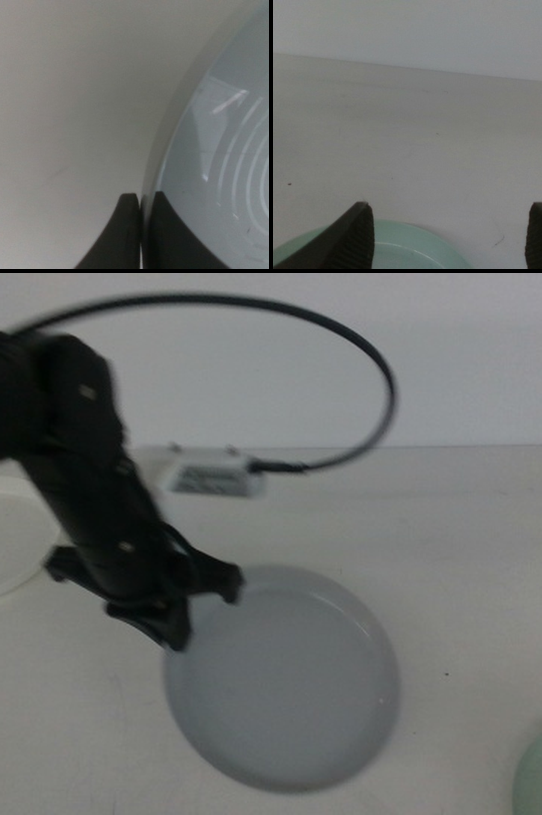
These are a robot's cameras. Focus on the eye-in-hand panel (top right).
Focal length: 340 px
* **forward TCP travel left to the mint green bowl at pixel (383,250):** 13 cm
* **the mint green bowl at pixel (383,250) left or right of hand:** Left
